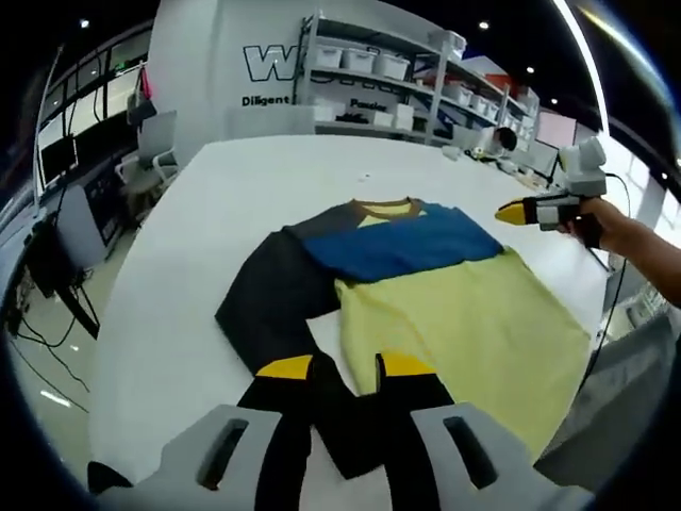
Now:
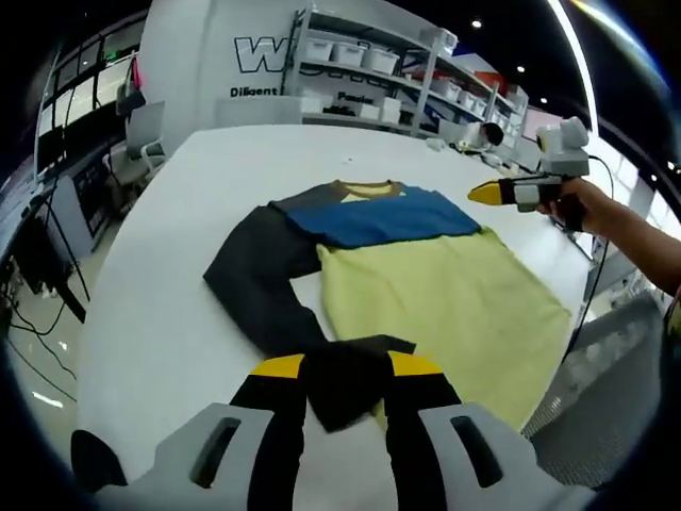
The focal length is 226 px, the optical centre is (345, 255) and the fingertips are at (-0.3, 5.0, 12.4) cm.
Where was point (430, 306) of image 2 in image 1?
[451, 342]
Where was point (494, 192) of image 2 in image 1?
[518, 212]
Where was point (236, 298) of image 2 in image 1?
[250, 342]
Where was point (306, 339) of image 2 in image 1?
[325, 389]
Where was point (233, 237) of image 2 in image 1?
[246, 270]
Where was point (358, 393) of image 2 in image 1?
[372, 440]
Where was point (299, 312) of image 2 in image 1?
[317, 358]
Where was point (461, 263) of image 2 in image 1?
[482, 290]
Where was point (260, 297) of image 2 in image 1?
[275, 341]
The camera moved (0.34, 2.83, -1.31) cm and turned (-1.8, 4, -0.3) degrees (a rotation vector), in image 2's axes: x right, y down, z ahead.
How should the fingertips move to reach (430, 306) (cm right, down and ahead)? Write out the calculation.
Same point in image 1: (451, 342)
Lens distortion: too large to triangulate
Depth by eye ≈ 21.1 cm
Right of the camera ≈ 8.5 cm
Down from the camera ≈ 5.1 cm
From the fingertips = (right, down, depth) − fingertips = (8.5, 5.1, 21.1) − (-0.3, 5.0, 12.4) = (8.8, 0.1, 8.7) cm
Would closing now pinch that exact spot? no
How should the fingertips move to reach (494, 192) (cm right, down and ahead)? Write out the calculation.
Same point in image 1: (518, 212)
Lens distortion: too large to triangulate
Depth by eye ≈ 22.9 cm
Right of the camera ≈ 18.6 cm
Down from the camera ≈ -7.9 cm
From the fingertips = (right, down, depth) − fingertips = (18.6, -7.9, 22.9) − (-0.3, 5.0, 12.4) = (18.9, -12.9, 10.5) cm
Would closing now pinch that exact spot? no
